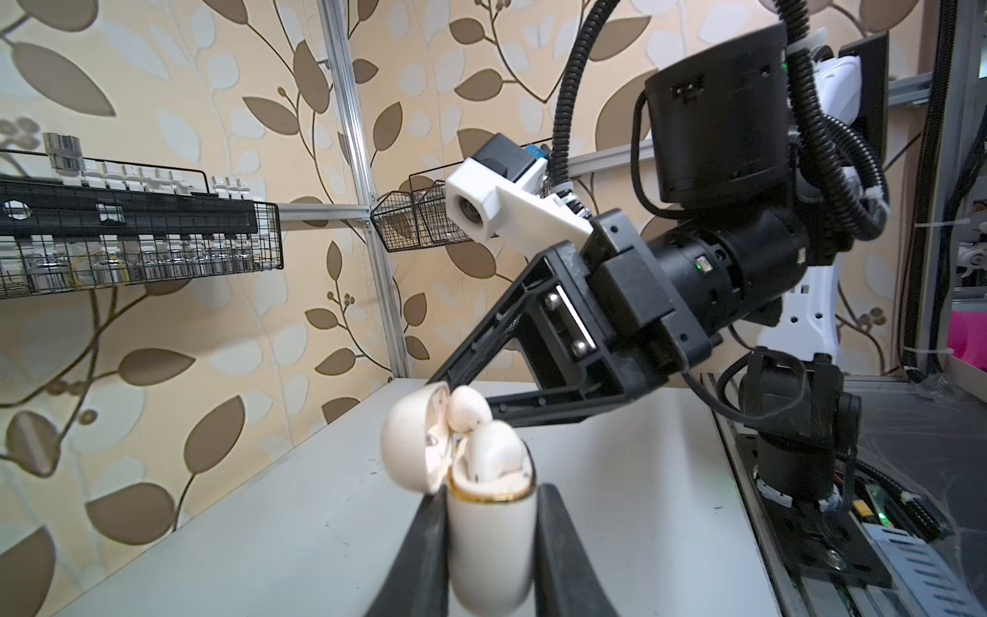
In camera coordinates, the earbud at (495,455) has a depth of 0.08m.
